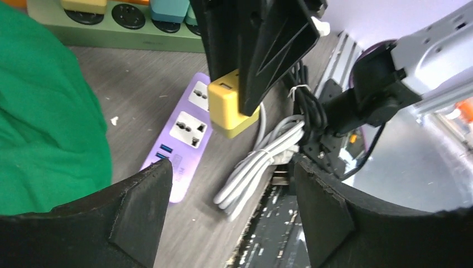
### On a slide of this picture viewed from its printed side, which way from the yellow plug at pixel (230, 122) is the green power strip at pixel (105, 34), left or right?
left

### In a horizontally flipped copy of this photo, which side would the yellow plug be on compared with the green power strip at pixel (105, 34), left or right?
left

